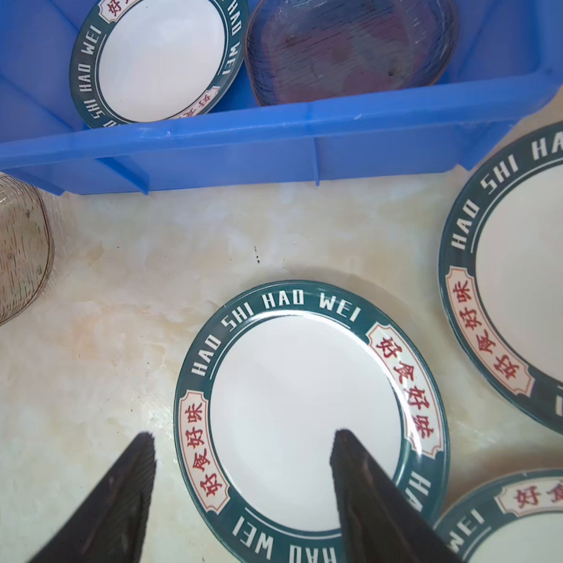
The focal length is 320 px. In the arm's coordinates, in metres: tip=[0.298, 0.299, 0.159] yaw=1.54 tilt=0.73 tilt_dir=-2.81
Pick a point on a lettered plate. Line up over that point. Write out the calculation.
Lettered plate: at (299, 390)
Where the gripper would land: (299, 385)
Error right in the image ≈ 0.000 m
Error up in the image ≈ -0.003 m
Image right, in the arm's axes = (cos(yaw), sin(yaw)) = (cos(1.54), sin(1.54)) = (0.031, 1.000)
Image up, in the arm's axes = (-sin(yaw), cos(yaw)) = (-1.000, 0.031)
Move = error right × image right + error up × image up = 0.000 × (0.031, 1.000) + (-0.003) × (-1.000, 0.031) = (0.003, 0.000) m
Goal = tip + move = (0.298, 0.299) + (0.003, 0.000) = (0.301, 0.299) m
Length of the move = √(0.003² + 0.000²) = 0.003 m
Lined up already (within 0.02 m)? 0.003 < 0.02, so yes
